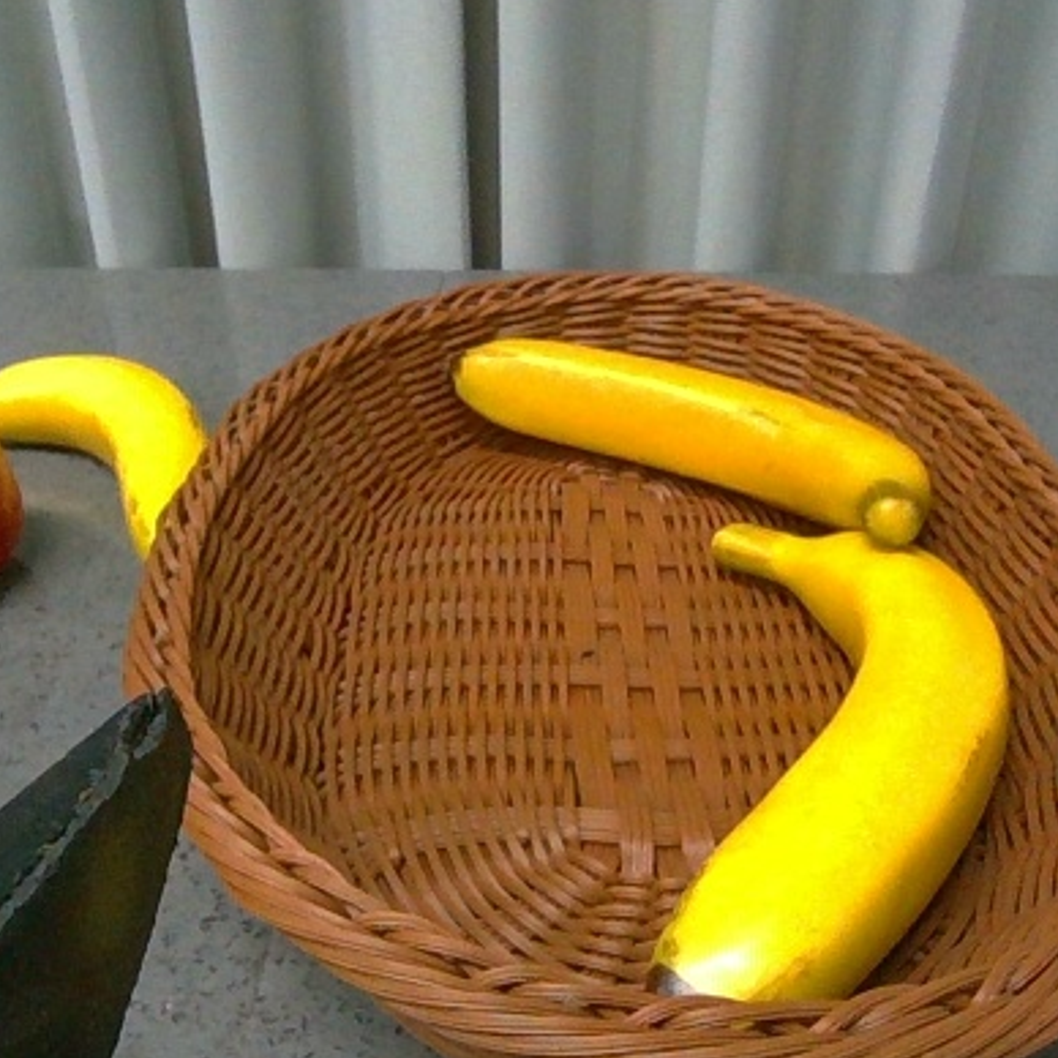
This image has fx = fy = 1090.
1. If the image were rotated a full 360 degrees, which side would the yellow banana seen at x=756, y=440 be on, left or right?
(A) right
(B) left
A
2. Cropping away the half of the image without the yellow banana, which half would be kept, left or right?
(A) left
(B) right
B
